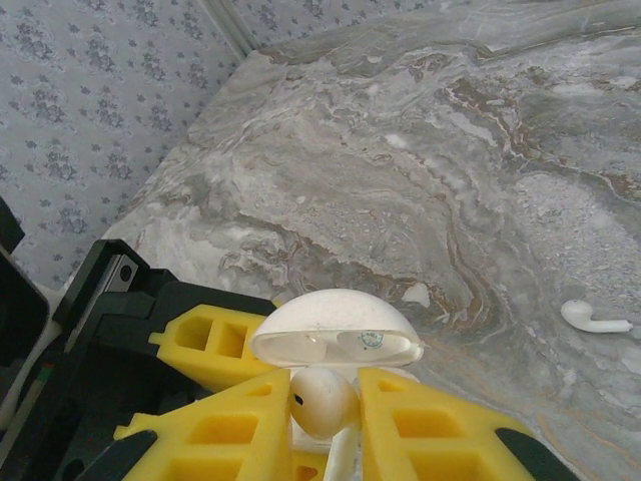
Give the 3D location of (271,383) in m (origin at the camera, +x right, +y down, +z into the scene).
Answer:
(-0.011, 0.030, 0.083)

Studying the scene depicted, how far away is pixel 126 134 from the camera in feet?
2.154

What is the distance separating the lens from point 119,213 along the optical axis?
0.667 meters

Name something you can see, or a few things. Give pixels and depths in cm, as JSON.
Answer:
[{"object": "walls", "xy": [91, 91], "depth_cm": 60.7}, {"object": "grey marbled desk", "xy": [451, 149], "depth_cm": 35.0}, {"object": "white glossy plastic earbud", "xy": [323, 402], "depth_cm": 8.8}]

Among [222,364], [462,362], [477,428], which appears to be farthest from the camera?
[462,362]

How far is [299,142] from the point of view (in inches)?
18.86

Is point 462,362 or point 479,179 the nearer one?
point 462,362

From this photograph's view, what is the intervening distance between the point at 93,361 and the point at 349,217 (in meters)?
0.269

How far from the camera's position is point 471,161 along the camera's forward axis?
33.0cm

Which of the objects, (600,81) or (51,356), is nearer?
(51,356)

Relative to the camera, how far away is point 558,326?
227mm

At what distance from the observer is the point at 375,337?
9.7cm

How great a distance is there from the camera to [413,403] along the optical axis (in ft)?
0.238

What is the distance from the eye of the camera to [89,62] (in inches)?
23.57

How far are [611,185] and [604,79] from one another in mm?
112

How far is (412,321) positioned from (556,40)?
0.304 meters

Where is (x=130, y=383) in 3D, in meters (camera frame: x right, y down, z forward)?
(-0.064, 0.048, 0.129)

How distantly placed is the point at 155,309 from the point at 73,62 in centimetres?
63.2
